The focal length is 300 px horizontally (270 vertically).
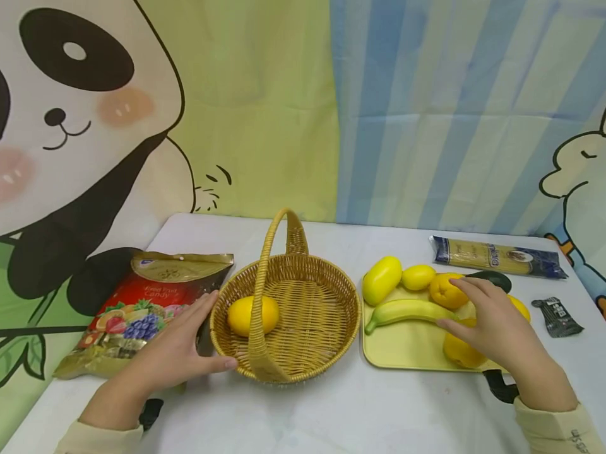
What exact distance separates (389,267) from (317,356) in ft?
0.768

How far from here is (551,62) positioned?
17.90 inches

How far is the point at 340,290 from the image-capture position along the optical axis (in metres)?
0.587

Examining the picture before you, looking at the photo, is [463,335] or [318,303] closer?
[463,335]

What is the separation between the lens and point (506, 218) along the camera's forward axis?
26.55 inches

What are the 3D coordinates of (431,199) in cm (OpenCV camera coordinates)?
(30.6, -7.3, 67.6)

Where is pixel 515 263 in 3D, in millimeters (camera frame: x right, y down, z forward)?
(479, 92, 615)

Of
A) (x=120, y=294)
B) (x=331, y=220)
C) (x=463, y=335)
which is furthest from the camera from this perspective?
(x=331, y=220)

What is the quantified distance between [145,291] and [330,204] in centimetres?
42.9

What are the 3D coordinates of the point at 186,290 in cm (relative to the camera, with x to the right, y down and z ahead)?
(-22.3, 13.7, 60.3)

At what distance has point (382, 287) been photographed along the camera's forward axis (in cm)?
57.7

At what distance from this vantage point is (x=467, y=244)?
67.0 centimetres

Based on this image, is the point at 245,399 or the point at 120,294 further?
the point at 120,294

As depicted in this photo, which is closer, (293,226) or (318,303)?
(293,226)

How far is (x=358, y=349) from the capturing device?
523 millimetres

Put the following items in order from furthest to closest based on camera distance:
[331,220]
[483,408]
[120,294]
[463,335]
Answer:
1. [331,220]
2. [120,294]
3. [483,408]
4. [463,335]

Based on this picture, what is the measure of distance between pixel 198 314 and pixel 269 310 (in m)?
0.112

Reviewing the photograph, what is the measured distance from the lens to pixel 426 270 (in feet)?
1.949

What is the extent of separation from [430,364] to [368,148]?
1.494ft

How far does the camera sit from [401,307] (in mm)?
546

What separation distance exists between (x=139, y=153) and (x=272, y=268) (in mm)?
373

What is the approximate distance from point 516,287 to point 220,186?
71.9cm

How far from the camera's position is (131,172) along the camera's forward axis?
0.640m
